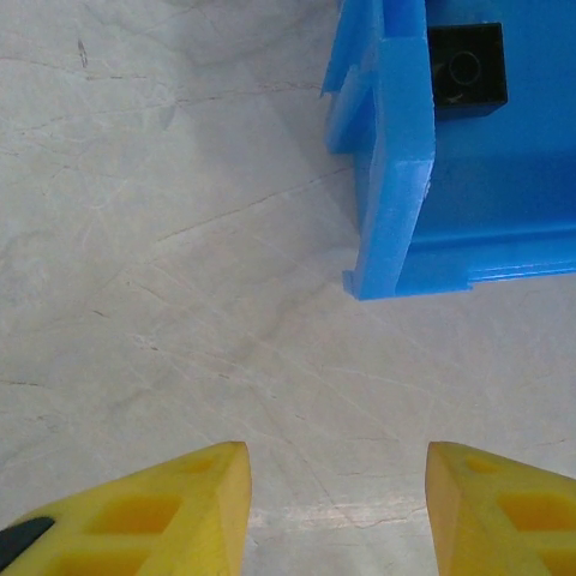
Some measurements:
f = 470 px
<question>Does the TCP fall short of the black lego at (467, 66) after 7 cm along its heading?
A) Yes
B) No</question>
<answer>A) Yes</answer>
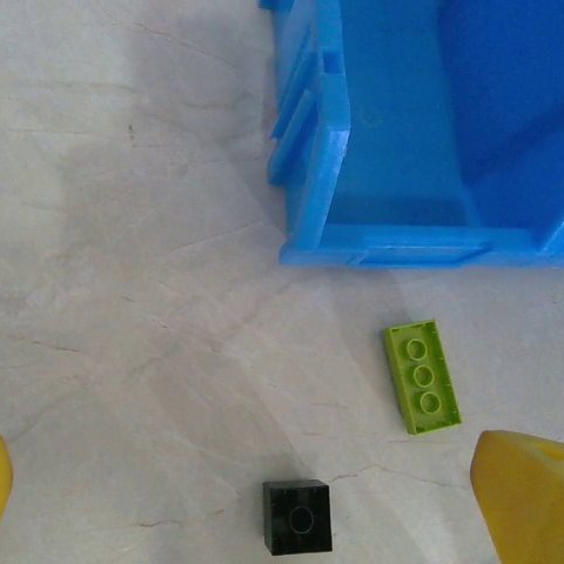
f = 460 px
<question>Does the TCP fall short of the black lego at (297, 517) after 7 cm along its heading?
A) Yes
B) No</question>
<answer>A) Yes</answer>
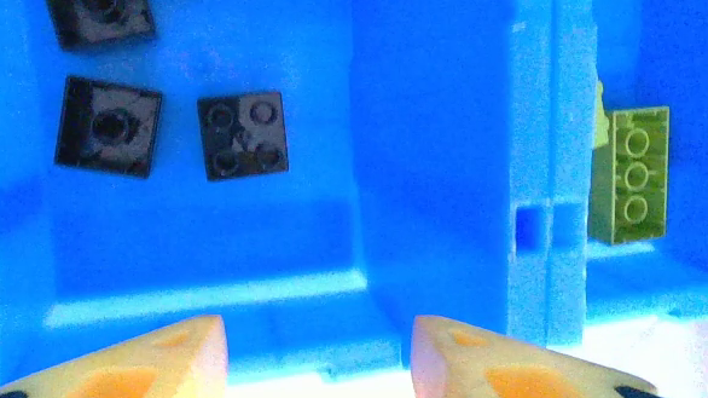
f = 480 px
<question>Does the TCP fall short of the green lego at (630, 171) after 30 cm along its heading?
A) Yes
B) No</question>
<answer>B) No</answer>
